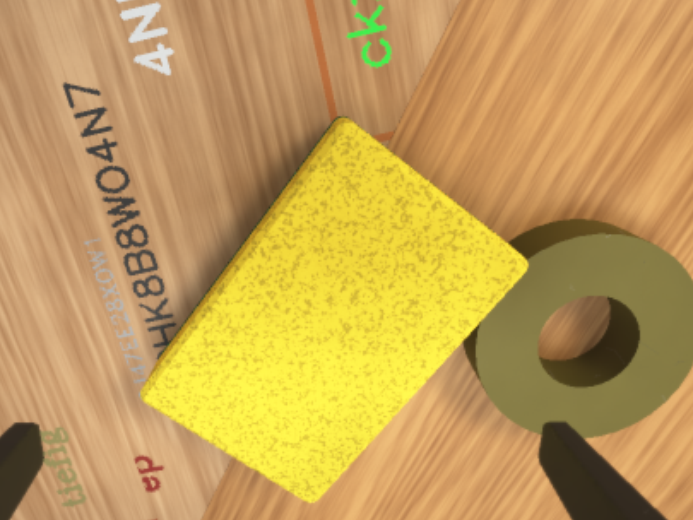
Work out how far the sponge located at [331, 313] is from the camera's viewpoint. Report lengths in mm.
~171 mm.
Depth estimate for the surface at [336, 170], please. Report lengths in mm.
~158 mm.
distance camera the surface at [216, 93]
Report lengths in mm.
~178 mm.
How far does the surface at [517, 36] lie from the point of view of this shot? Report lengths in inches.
~7.0 in.
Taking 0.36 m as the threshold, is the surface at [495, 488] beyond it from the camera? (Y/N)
N.
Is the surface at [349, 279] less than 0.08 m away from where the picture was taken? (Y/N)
N.
